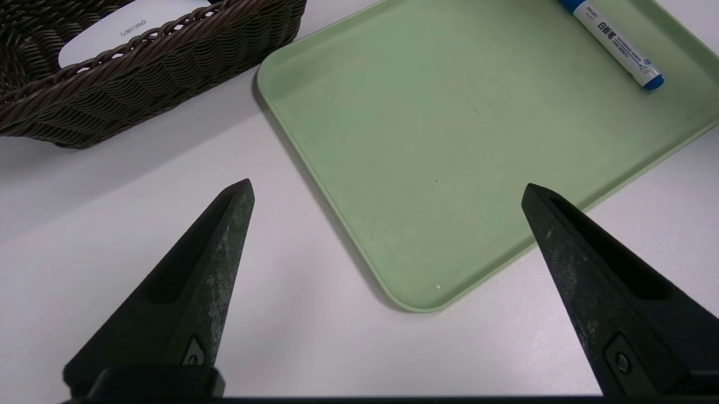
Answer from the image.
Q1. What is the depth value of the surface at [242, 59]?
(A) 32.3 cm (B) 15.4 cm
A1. A

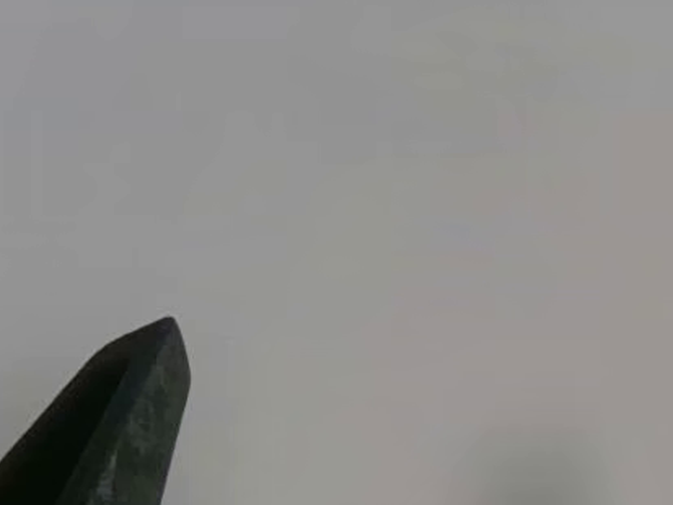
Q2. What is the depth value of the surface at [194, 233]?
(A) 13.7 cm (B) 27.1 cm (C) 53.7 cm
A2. B

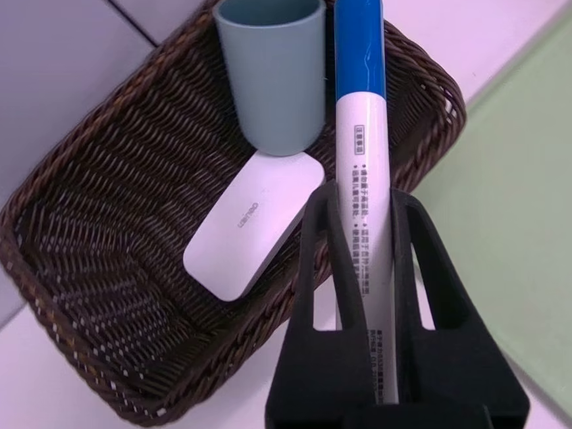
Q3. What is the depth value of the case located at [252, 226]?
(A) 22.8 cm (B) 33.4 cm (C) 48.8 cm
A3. B

